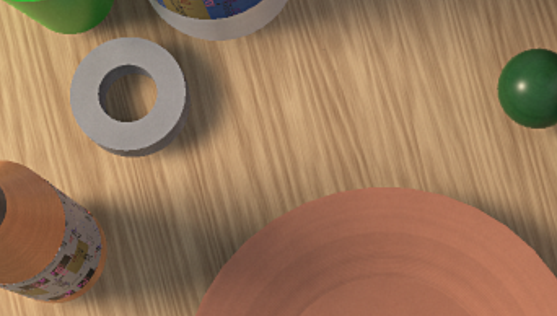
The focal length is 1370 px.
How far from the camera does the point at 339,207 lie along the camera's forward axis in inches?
28.31

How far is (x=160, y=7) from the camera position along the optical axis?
73.8cm

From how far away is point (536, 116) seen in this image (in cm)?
70.9

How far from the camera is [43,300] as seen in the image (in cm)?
72.7

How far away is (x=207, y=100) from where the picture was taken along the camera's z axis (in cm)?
75.9

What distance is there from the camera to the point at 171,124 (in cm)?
73.8

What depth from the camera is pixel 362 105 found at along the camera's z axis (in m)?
0.75
